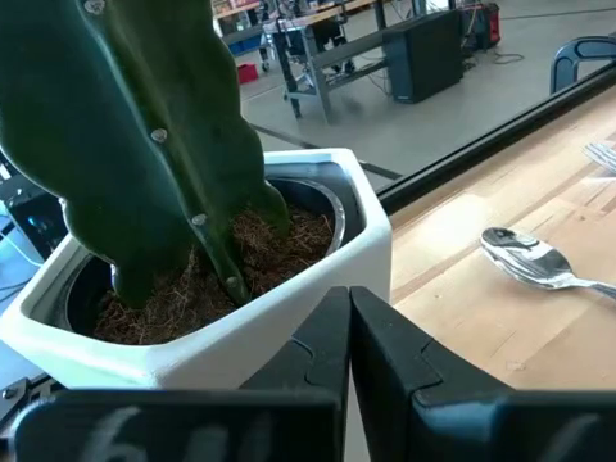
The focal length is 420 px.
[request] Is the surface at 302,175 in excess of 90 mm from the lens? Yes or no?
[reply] Yes
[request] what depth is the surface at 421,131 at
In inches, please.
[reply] It's roughly 113.8 in from the lens.
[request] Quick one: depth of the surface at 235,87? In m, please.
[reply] I'd say 0.141 m.
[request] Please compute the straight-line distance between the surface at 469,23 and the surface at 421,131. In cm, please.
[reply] Somewhere around 160.4 cm.
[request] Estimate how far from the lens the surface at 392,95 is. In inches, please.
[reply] Depth: 145.6 in.
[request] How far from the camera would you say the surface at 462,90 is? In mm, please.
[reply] Somewhere near 3329 mm.
